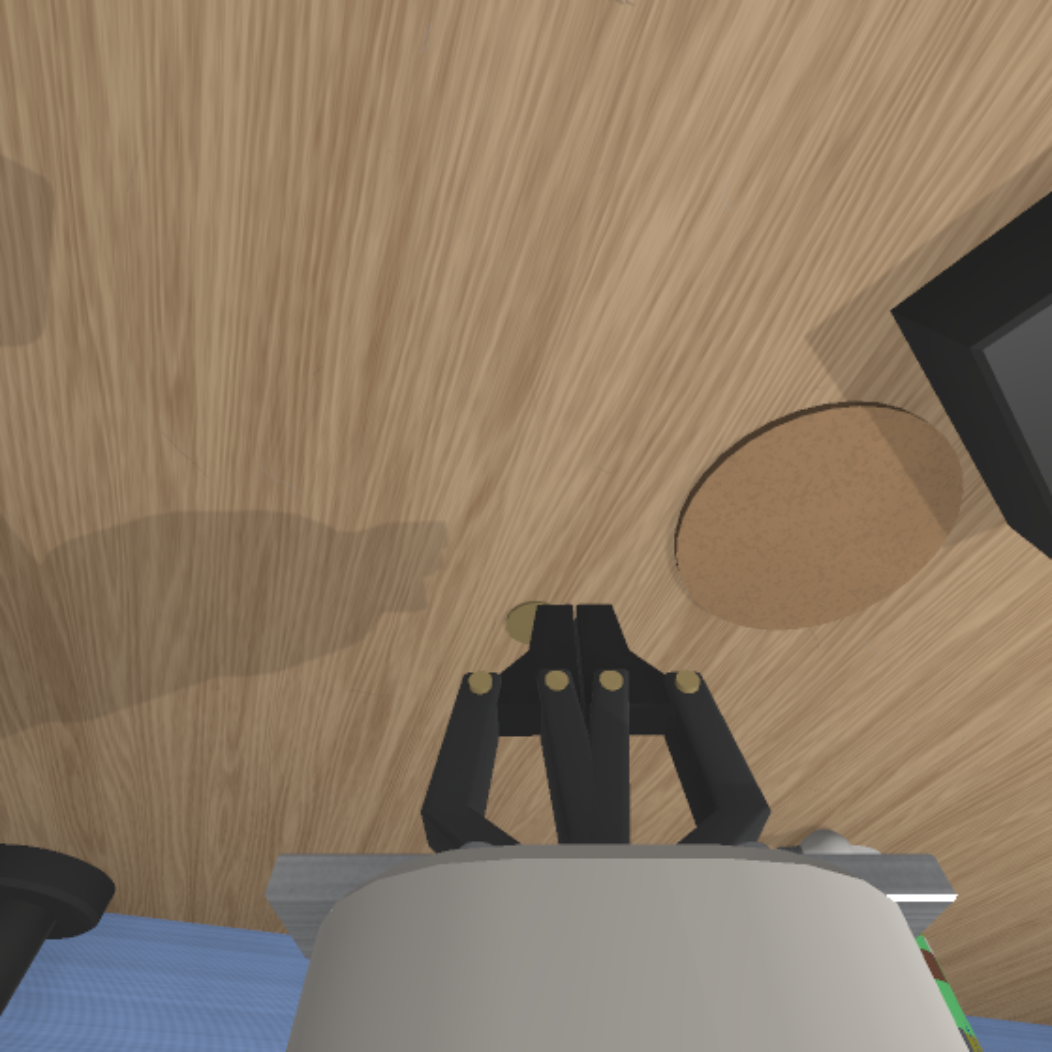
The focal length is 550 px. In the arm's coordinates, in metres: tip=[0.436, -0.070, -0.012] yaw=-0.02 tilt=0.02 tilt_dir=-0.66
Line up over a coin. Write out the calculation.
Coin: pixel (523, 620)
Going straight down, the gripper lands at: (559, 487)
Gap right in the image ≈ -0.013 m
Gap up in the image ≈ -0.060 m
Image right, in the arm's axes = (cos(yaw), sin(yaw)) = (cos(-0.02), sin(-0.02)) = (1.000, -0.020)
Image up, in the arm's axes = (-sin(yaw), cos(yaw)) = (0.020, 1.000)
Move = gap right * image right + gap up * image up = -0.013 * (1.000, -0.020) + (-0.060) * (0.020, 1.000) = (-0.014, -0.060) m
Goal = tip + move = (0.436, -0.070) + (-0.014, -0.060) = (0.422, -0.130) m
Distance to move = sqrt((-0.014)^2 + (-0.060)^2) = 0.062 m
Lined up to begin with (within 0.02 m)? 0.062 >= 0.02, so no
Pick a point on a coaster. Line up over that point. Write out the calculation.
Coaster: pixel (818, 515)
Going straight down, the gripper lands at: (559, 487)
Gap right in the image ≈ 0.088 m
Gap up in the image ≈ -0.010 m
Image right, in the arm's axes = (cos(yaw), sin(yaw)) = (cos(-0.02), sin(-0.02)) = (1.000, -0.020)
Image up, in the arm's axes = (-sin(yaw), cos(yaw)) = (0.020, 1.000)
Move = gap right * image right + gap up * image up = 0.088 * (1.000, -0.020) + (-0.010) * (0.020, 1.000) = (0.088, -0.012) m
Goal = tip + move = (0.436, -0.070) + (0.088, -0.012) = (0.524, -0.082) m
Distance to move = sqrt(0.088^2 + (-0.012)^2) = 0.089 m
Lined up to begin with (within 0.02 m)? 0.089 >= 0.02, so no
